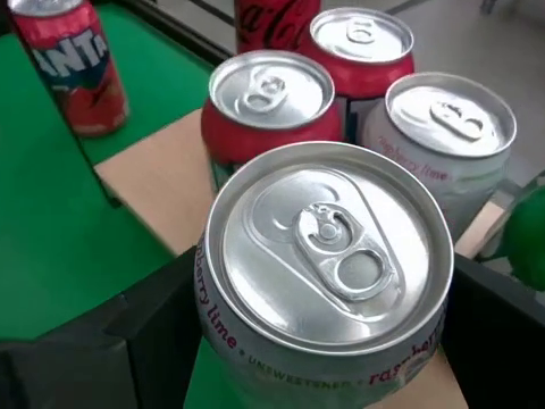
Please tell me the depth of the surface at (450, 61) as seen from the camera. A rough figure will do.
Roughly 198 centimeters
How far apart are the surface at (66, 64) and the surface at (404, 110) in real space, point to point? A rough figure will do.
Roughly 28 centimeters
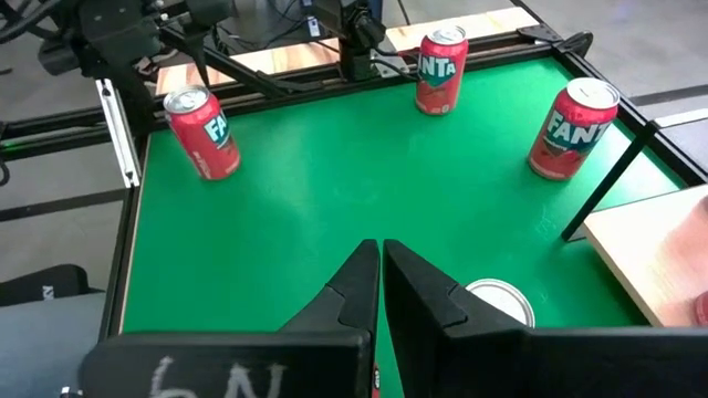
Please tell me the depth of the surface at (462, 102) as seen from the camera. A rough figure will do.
Roughly 58 centimeters
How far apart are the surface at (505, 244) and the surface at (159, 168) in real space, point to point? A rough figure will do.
Roughly 49 centimeters
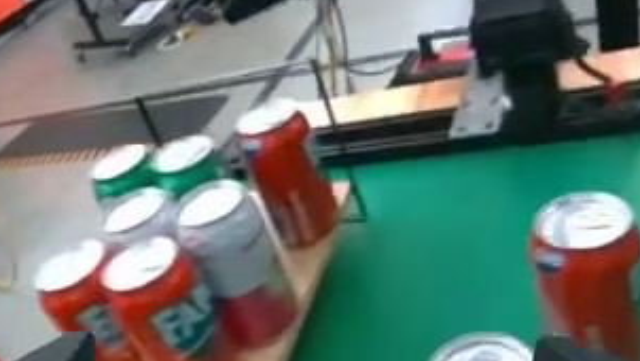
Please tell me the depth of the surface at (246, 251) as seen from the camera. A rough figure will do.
Roughly 49 centimeters
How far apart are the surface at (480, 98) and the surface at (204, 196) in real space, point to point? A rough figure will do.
Roughly 41 centimeters
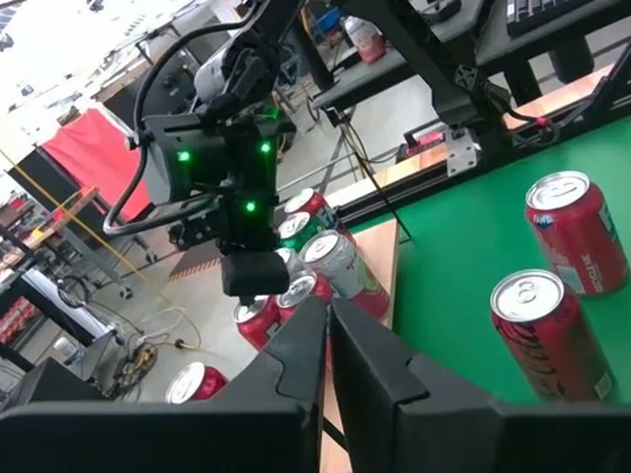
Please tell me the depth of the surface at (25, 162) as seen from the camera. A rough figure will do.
Roughly 456 centimeters
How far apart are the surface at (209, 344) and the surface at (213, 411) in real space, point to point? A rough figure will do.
Roughly 268 centimeters
